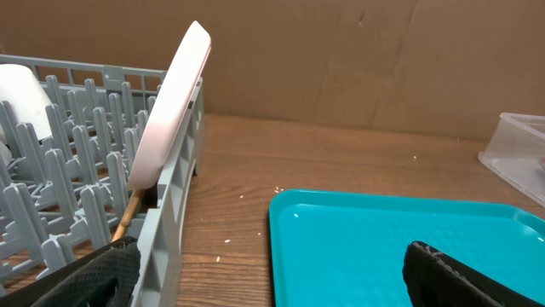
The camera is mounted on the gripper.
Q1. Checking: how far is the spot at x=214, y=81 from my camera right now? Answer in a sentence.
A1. In this image, the depth of the spot at x=214, y=81 is roughly 22.5 in.

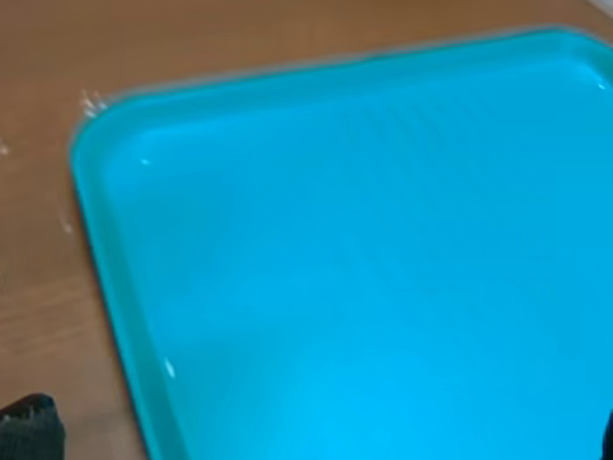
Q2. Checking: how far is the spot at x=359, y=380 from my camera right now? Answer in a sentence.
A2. In this image, the depth of the spot at x=359, y=380 is roughly 10.4 in.

